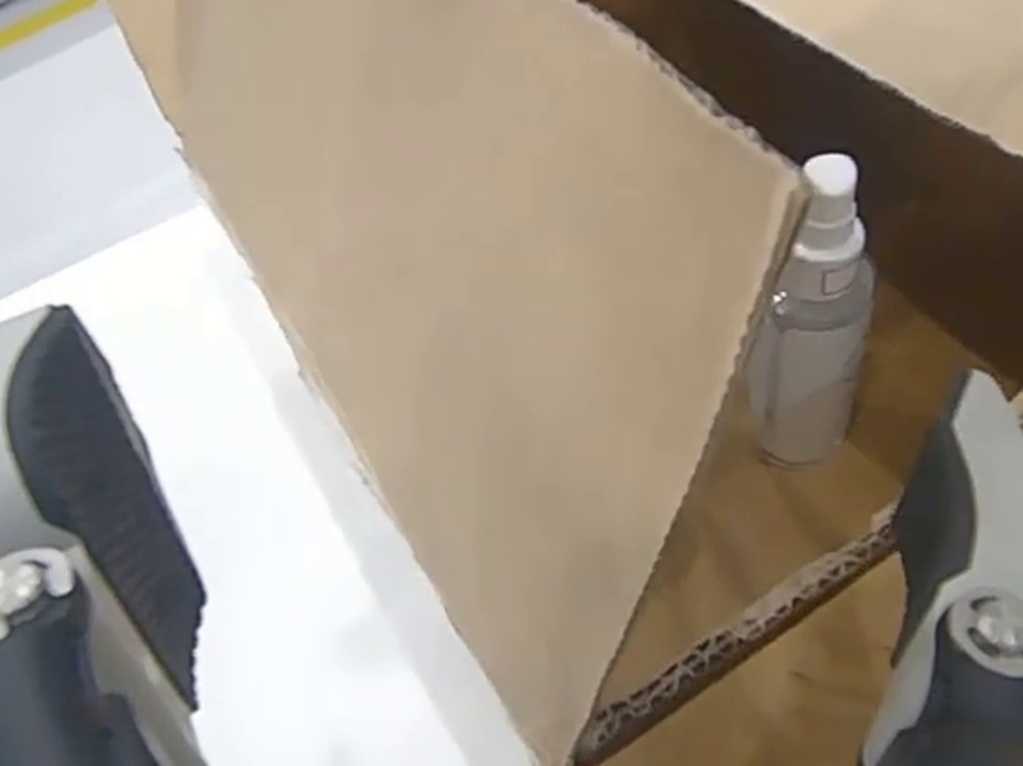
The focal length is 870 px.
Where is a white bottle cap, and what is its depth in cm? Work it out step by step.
Pixel: (832, 232)
Opposite edges: (827, 266), (841, 153)
Span in pixels = √((841 - 827)² + (266 - 153)²) = 114 px
Actual span ≈ 3.4 cm
Depth = focal length · actual span / span in pixels = 870 · 3.4 / 114 = 25.9 cm
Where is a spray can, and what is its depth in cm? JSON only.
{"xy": [808, 352], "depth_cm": 28.8}
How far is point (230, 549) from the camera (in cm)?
37.5
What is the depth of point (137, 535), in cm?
10.3
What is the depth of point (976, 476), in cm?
10.4
